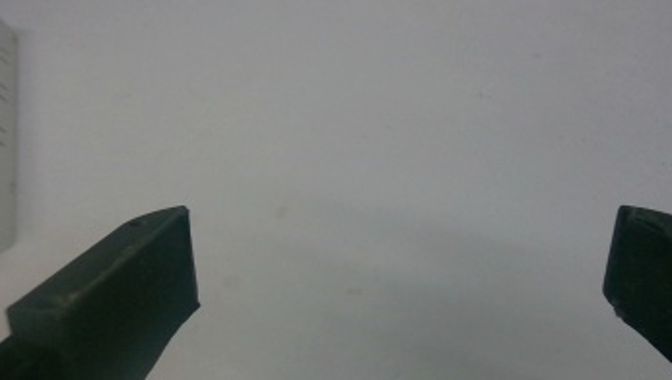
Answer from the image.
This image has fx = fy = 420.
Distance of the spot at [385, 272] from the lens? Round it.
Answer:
20 cm
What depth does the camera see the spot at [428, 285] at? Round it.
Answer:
19 cm
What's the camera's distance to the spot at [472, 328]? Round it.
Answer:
18 cm
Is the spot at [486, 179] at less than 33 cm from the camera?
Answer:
yes
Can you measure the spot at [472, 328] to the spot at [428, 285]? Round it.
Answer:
3 cm
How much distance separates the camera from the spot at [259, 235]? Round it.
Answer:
22 cm
